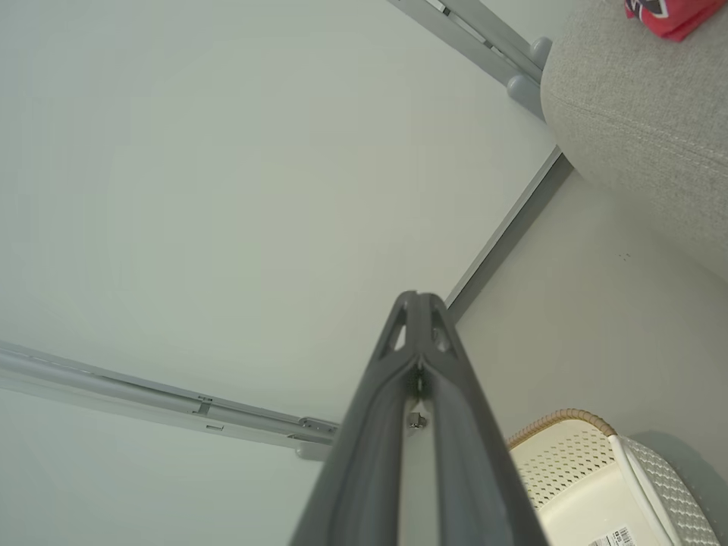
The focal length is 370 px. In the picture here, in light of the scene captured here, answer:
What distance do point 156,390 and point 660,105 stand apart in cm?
108.5

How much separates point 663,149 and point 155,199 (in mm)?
771

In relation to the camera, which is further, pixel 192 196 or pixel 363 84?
pixel 192 196

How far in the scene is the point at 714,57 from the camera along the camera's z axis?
0.565 ft

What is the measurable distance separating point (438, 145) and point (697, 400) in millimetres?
556

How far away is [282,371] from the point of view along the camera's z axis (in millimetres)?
960

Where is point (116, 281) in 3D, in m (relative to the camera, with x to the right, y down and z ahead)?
(-0.502, 0.018, 0.805)

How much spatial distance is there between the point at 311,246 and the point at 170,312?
347 millimetres

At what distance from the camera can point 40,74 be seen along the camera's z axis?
608 mm

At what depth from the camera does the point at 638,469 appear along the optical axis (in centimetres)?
30.1

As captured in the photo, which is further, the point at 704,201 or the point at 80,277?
the point at 80,277

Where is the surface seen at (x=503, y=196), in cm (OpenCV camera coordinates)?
(29.1, -15.9, 74.6)

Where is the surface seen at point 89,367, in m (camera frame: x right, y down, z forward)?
(-0.633, 0.219, 0.916)

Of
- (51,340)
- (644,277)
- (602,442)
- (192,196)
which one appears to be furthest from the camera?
(51,340)

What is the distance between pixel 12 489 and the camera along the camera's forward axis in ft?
2.28

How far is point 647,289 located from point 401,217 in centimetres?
45.1

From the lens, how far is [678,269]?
0.47m

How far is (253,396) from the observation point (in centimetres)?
99.7

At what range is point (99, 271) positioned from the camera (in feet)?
2.60

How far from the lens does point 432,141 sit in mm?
688

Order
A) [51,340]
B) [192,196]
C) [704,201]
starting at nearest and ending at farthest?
[704,201] < [192,196] < [51,340]

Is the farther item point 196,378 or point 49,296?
point 196,378

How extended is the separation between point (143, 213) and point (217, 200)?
5.44 inches
